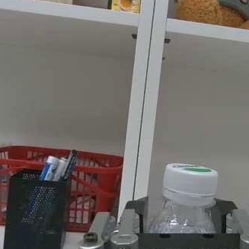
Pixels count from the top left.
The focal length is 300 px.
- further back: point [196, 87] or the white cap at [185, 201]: point [196, 87]
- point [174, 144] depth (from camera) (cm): 65.5
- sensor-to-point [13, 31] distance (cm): 54.3
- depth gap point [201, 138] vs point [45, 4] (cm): 22.6
